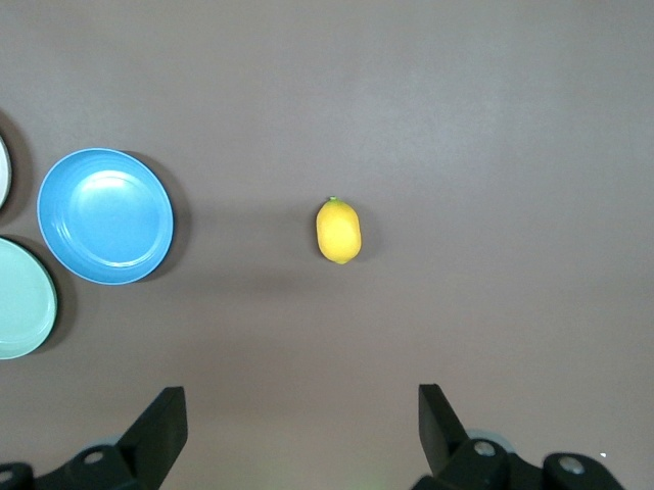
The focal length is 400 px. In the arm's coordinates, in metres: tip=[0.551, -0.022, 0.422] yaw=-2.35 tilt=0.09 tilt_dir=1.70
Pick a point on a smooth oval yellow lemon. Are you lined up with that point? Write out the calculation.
Smooth oval yellow lemon: at (337, 219)
Where the gripper would land: (334, 240)
Gap right in the picture ~ 0.004 m
Gap up in the picture ~ 0.025 m
Picture right, in the arm's axes = (cos(yaw), sin(yaw)) = (cos(-2.35), sin(-2.35)) = (-0.703, -0.711)
Picture up, in the arm's axes = (-sin(yaw), cos(yaw)) = (0.711, -0.703)
Move = gap right * picture right + gap up * picture up = 0.004 * (-0.703, -0.711) + 0.025 * (0.711, -0.703) = (0.015, -0.020) m
New position = tip + move = (0.551, -0.022) + (0.015, -0.020) = (0.566, -0.042) m
Length of the move = sqrt(0.015**2 + (-0.020)**2) = 0.025 m
Lined up (within 0.02 m)? 0.025 >= 0.02, so no
